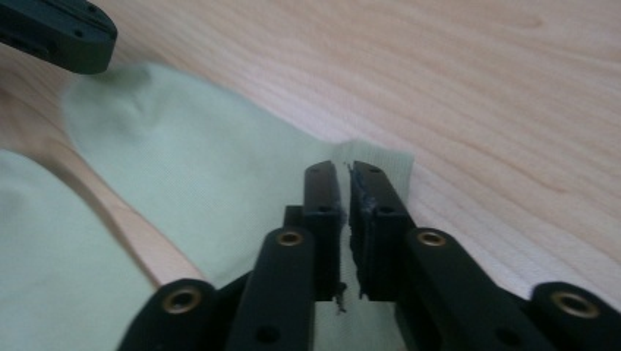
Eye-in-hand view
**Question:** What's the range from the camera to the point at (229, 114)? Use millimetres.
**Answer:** 158mm

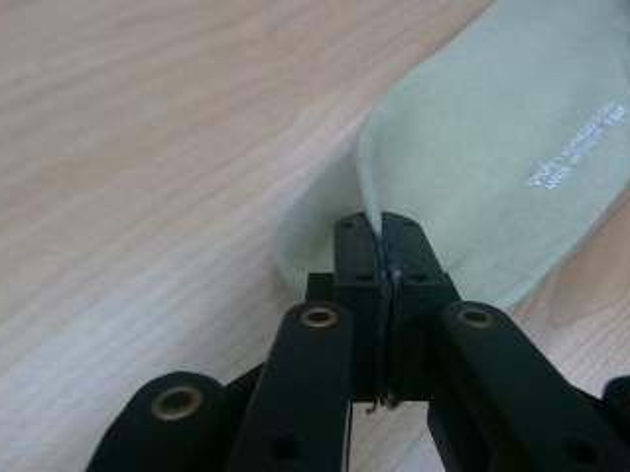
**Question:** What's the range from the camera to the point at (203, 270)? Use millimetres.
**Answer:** 150mm

